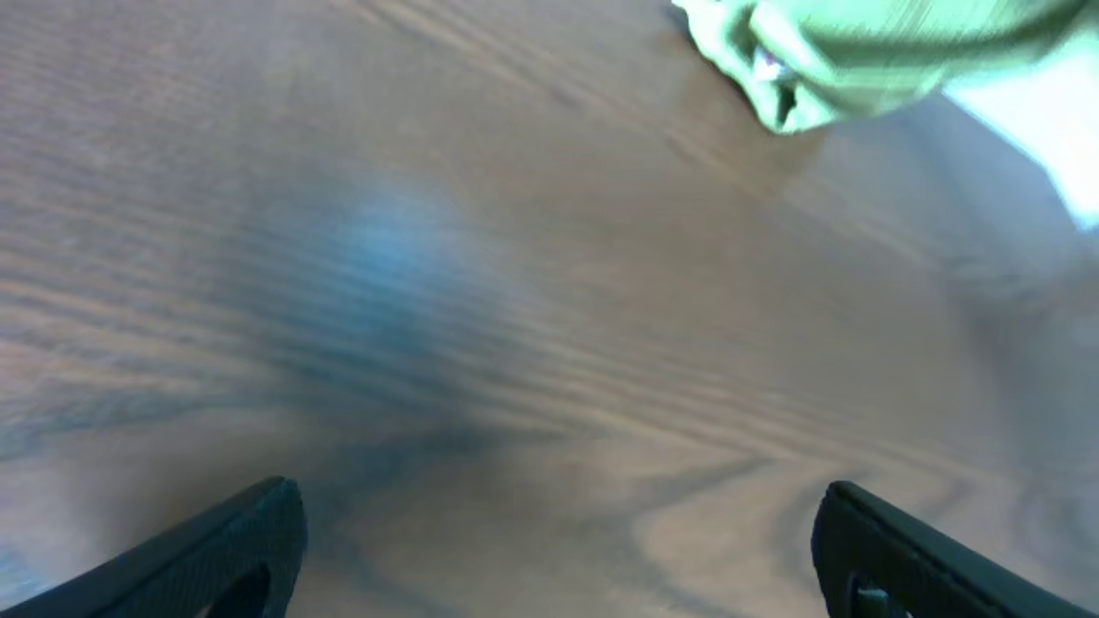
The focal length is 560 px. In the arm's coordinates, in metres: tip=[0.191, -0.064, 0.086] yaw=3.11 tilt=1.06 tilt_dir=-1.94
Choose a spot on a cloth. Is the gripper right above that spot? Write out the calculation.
Cloth: at (868, 54)
Where the gripper would land: (382, 554)
Offset right in the image ≈ 0.230 m
Offset up in the image ≈ 0.292 m
Image right, in the arm's axes = (cos(yaw), sin(yaw)) = (cos(3.11), sin(3.11)) = (-1.000, 0.032)
Image up, in the arm's axes = (-sin(yaw), cos(yaw)) = (-0.032, -1.000)
Move = offset right × image right + offset up × image up = 0.230 × (-1.000, 0.032) + 0.292 × (-0.032, -1.000) = (-0.239, -0.285) m
Goal = tip + move = (0.191, -0.064) + (-0.239, -0.285) = (-0.048, -0.349) m
Length of the move = √((-0.239)² + (-0.285)²) = 0.372 m
Lined up (within 0.02 m)? 0.372 ≥ 0.02, so no
